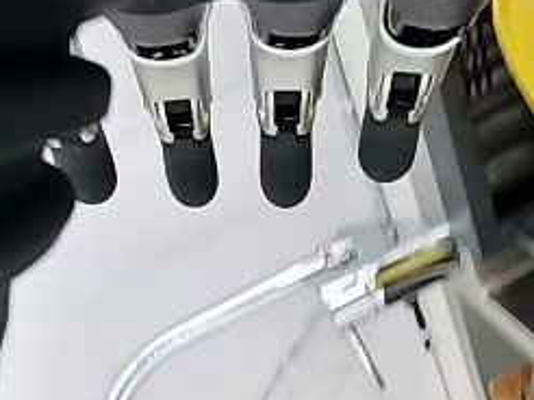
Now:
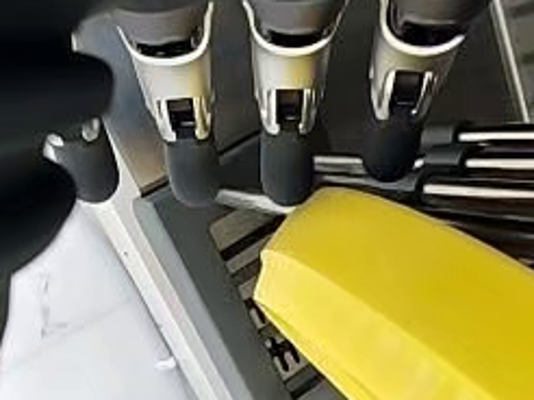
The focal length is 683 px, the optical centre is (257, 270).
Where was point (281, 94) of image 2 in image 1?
on the gripper
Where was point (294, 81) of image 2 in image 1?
on the gripper
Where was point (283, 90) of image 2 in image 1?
on the gripper
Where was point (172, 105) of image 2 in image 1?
on the gripper
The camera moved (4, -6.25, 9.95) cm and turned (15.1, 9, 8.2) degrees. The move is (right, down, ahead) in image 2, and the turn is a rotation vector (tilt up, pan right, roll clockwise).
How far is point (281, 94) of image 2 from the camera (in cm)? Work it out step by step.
In image 1: it moves with the camera, so can't triangulate
Depth by eye ≈ 14.9 cm
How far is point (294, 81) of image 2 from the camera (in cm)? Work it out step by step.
In image 1: it moves with the camera, so can't triangulate
Depth by eye ≈ 14.4 cm
